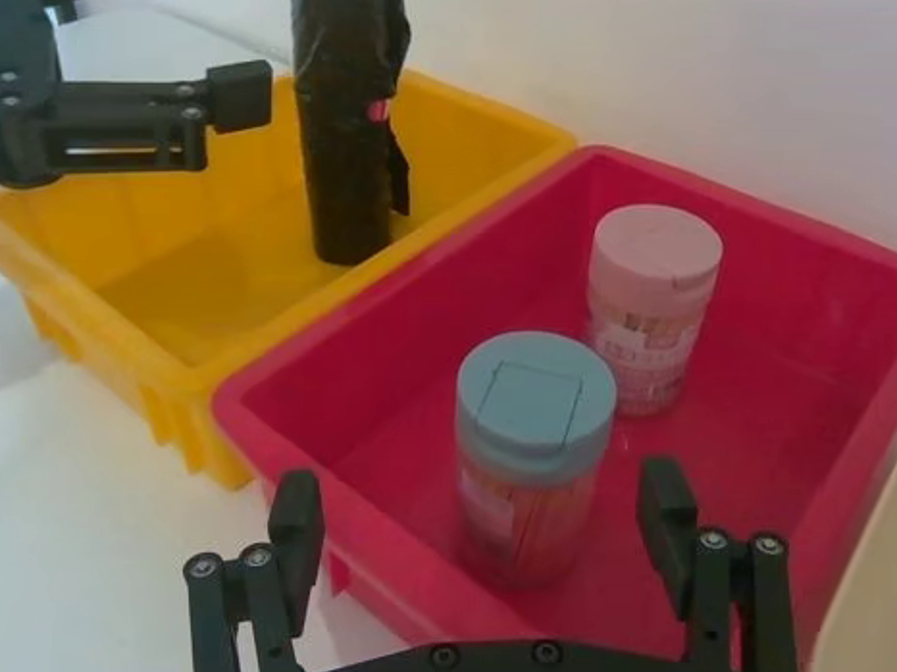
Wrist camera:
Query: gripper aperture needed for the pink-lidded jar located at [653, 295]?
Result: about 0.046 m
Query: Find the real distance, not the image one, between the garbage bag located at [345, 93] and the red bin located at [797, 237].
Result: about 0.209 m
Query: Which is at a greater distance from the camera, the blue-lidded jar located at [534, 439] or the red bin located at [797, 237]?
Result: the red bin
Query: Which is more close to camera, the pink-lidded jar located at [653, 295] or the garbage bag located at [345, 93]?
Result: the pink-lidded jar
